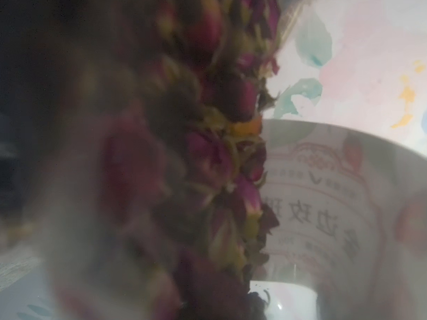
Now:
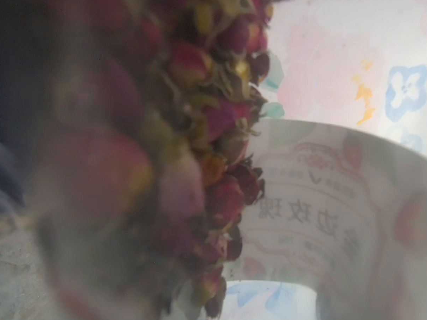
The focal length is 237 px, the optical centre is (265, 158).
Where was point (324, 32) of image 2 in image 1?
[386, 21]
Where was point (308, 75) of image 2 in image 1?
[355, 63]
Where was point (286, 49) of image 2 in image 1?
[339, 29]
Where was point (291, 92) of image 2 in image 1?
[332, 76]
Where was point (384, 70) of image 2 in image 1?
out of view
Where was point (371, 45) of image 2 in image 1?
out of view
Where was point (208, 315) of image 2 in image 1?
moved
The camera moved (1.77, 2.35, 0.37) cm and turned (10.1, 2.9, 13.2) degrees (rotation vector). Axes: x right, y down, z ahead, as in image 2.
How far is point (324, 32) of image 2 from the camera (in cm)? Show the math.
In image 1: (386, 21)
Lens distortion: small, but non-square pixels can throw off triangulation
Estimated depth: about 28.8 cm
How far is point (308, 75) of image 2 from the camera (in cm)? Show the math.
In image 1: (355, 63)
Lens distortion: small, but non-square pixels can throw off triangulation
Estimated depth: about 30.5 cm
